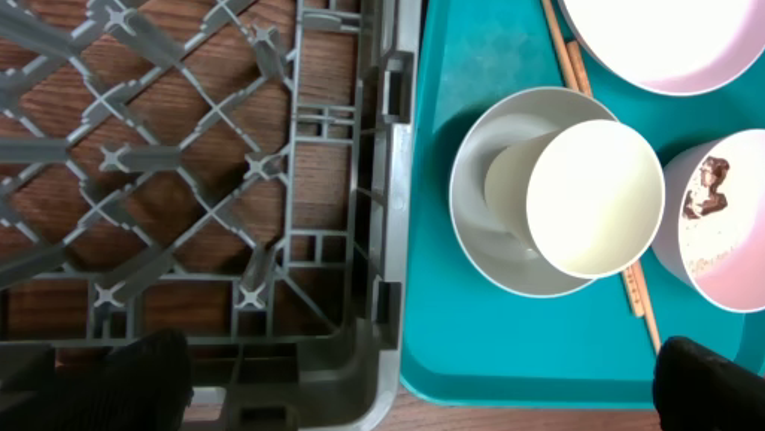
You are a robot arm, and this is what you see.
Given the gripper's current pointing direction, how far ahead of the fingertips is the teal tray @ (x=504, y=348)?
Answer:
roughly 17.3cm
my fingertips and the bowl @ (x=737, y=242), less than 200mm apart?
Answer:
nope
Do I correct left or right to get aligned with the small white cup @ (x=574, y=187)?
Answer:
right
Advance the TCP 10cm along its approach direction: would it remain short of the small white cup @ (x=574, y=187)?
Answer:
yep
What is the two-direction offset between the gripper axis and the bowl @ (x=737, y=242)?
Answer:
22.7cm right / 12.0cm down
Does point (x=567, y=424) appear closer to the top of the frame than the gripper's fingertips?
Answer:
nope
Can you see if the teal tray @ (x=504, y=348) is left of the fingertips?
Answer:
nope
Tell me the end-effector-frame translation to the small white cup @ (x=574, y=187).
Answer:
7.3cm right / 3.2cm down / 13.8cm forward
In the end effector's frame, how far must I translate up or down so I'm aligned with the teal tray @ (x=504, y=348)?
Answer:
17.0cm down
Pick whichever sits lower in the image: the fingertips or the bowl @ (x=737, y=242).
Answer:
the fingertips
